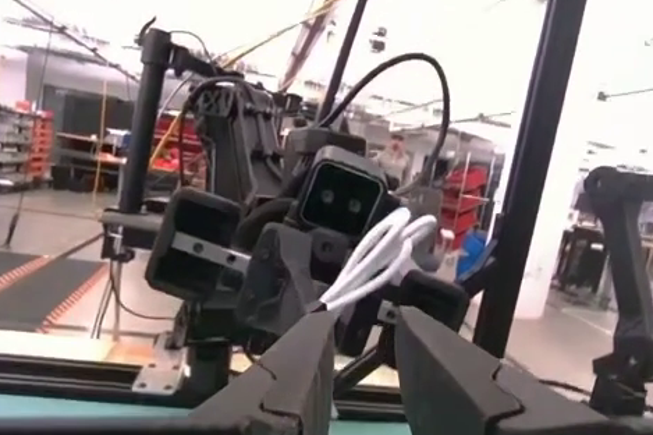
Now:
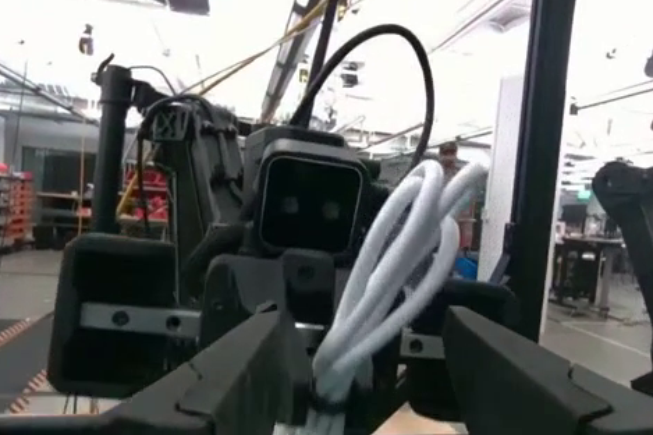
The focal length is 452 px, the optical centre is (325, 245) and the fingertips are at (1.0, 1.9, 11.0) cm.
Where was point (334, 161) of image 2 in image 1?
[364, 173]
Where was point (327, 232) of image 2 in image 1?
[349, 220]
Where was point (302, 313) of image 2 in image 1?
[318, 274]
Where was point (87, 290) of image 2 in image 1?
[180, 224]
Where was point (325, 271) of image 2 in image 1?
[340, 248]
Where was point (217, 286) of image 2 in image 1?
[266, 243]
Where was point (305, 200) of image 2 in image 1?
[338, 194]
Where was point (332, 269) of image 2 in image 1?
[345, 248]
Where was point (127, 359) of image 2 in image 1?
[196, 275]
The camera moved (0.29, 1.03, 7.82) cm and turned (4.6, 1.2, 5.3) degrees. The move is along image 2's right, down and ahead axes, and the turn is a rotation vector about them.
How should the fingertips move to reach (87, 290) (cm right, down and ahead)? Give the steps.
Match in image 1: (180, 224)
Lens distortion: small
Without the rotation = (180, 224) rotated by (-4.6, -1.2, -5.3) degrees = (170, 274)
Disparity in x = 170 - 87 = 83 px
Pixels from centre = 170 - 325 = -155 px
Depth = (focal length * move right - pixels from centre * move ahead) / disparity = (452 * 0.29 - (-155) * 7.82) / 83 = (131.08 - (-1212.1)) / 83 = 1343.18 / 83 = 16.2 cm
Right of the camera = (x - centre x) * depth / focal length = (87 - 325) * 16.2 / 452 = -8.5 cm
Down from the camera = (y - centre y) * depth / focal length = (290 - 245) * 16.2 / 452 = 1.6 cm
Offset = (right, down, depth) - fingertips = (-8.5, 1.6, 16.2) - (1.0, 1.9, 11.0) = (-9.5, -0.3, 5.2) cm
Between the fingers? no
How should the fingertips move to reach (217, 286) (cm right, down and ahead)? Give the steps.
Match in image 1: (266, 243)
Lens distortion: small
Without the rotation = (266, 243) rotated by (-4.6, -1.2, -5.3) degrees = (258, 285)
Disparity in x = 258 - 217 = 41 px
Pixels from centre = 258 - 325 = -67 px
Depth = (focal length * move right - pixels from centre * move ahead) / disparity = (452 * 0.29 - (-67) * 7.82) / 41 = (131.08 - (-523.94)) / 41 = 655.02 / 41 = 16.0 cm
Right of the camera = (x - centre x) * depth / focal length = (217 - 325) * 16.0 / 452 = -3.8 cm
Down from the camera = (y - centre y) * depth / focal length = (286 - 245) * 16.0 / 452 = 1.5 cm
Offset = (right, down, depth) - fingertips = (-3.8, 1.5, 16.0) - (1.0, 1.9, 11.0) = (-4.8, -0.4, 5.0) cm
Between the fingers? no
